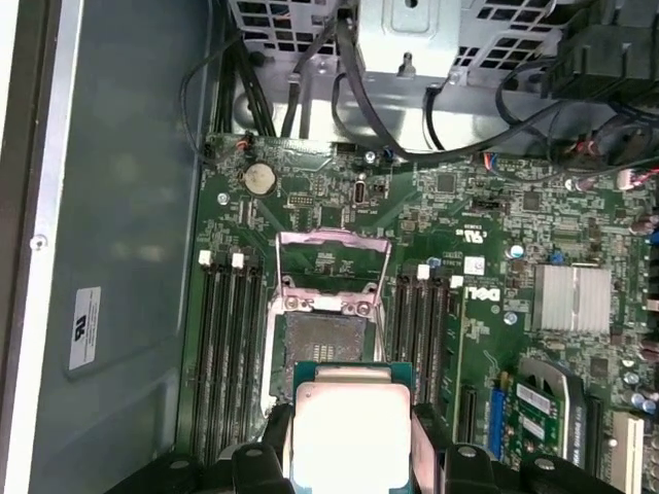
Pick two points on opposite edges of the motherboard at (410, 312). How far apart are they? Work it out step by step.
Actual span ≈ 30.3 cm
Edges: (188, 296), (646, 329)
Span in the image = √((646 − 188)² + (329 − 296)²) = 459 px
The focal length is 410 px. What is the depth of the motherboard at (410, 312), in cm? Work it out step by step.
Distance from the camera = focal length × actual span ÷ span in the image = 410 × 30.3 ÷ 459 = 27.1 cm
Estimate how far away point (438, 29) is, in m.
0.192
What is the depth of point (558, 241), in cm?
27.0
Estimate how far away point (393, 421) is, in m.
0.147
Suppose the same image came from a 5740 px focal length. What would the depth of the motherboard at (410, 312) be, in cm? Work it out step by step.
Distance from the camera = focal length × actual span ÷ span in the image = 5740 × 30.3 ÷ 459 = 378.9 cm
